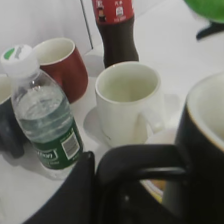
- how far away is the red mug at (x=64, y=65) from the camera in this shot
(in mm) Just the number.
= 386
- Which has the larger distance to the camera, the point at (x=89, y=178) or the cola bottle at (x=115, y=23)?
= cola bottle at (x=115, y=23)
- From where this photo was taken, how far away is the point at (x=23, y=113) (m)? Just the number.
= 0.253
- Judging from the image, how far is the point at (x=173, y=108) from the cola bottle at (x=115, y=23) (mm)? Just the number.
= 149
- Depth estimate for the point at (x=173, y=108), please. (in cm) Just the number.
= 38.9
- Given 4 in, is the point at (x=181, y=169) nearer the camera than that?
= yes
